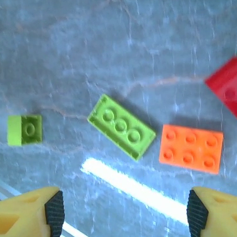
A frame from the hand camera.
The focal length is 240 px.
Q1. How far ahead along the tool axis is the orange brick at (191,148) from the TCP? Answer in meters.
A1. 0.092 meters

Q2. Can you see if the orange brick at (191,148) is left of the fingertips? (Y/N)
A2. N

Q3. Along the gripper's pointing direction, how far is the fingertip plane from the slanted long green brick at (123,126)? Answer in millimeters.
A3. 129 millimeters

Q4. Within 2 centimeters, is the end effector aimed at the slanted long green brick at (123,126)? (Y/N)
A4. N

